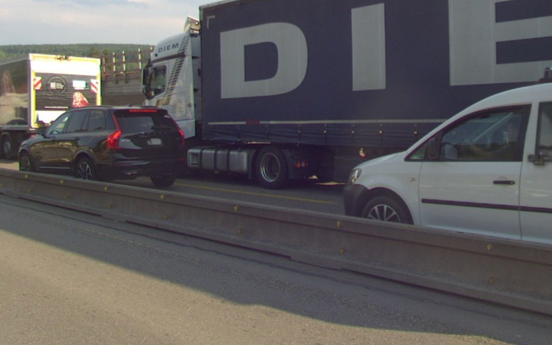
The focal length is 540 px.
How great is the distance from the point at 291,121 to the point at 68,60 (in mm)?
12584

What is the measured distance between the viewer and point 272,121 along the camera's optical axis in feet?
36.2

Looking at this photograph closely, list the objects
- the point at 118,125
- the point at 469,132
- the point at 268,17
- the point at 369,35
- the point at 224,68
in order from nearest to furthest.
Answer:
1. the point at 469,132
2. the point at 369,35
3. the point at 118,125
4. the point at 268,17
5. the point at 224,68

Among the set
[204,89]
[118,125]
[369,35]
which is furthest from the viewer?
[204,89]

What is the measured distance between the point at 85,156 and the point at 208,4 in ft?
14.0

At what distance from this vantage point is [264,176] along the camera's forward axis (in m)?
11.4

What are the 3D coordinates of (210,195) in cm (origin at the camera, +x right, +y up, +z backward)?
(-126, -43, -1076)

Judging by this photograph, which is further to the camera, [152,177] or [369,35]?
[152,177]

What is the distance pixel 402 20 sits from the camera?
883cm

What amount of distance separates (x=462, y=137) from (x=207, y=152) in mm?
8262

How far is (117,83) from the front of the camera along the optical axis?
1205 inches

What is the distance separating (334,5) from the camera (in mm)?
9784

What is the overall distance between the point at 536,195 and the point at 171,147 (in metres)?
7.33

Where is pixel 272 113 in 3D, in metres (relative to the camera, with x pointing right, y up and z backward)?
(-0.08, 1.17, -11.03)

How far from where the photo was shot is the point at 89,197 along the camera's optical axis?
8.88m

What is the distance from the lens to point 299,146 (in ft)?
35.5

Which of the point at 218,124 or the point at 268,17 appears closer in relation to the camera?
the point at 268,17

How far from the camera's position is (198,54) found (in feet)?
43.8

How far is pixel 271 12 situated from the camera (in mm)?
10878

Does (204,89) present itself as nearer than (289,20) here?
No

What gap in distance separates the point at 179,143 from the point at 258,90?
1.97 m

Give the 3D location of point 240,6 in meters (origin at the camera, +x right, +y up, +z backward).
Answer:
(-0.76, 3.49, -11.51)

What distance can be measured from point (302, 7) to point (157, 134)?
3.65 metres
